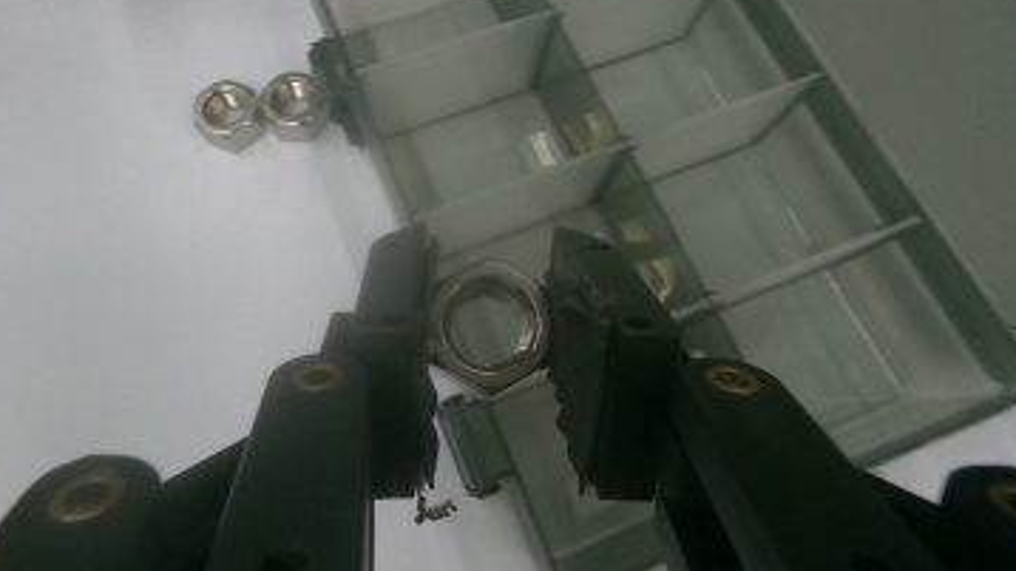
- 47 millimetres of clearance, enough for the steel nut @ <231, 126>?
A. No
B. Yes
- B
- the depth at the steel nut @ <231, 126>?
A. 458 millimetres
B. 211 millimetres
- B
